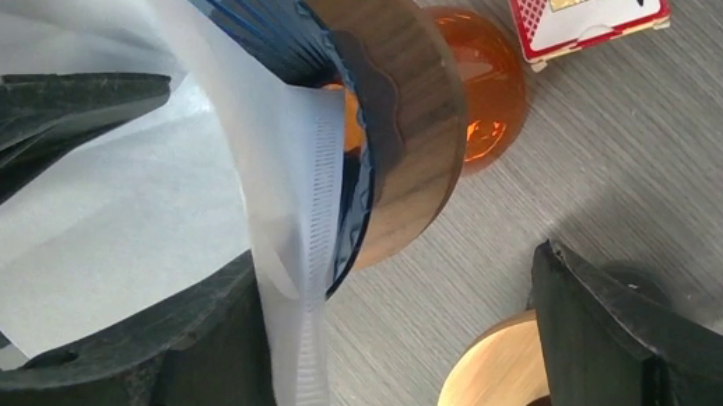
(1) Looking at the image, how far left or right of the fingertips is the filter at (120, 185)? Tell me briefly.
Solution: Roughly 7.4 cm to the left.
(2) Looking at the image, how far left or right of the fingertips is the wooden collar at (407, 115)? Tell me briefly.
Solution: Roughly 0.2 cm to the left.
(3) How far should the end effector advance along its axis to be level with the wooden collar at (407, 115)? Tell me briefly.
Solution: Around 4.4 cm to go.
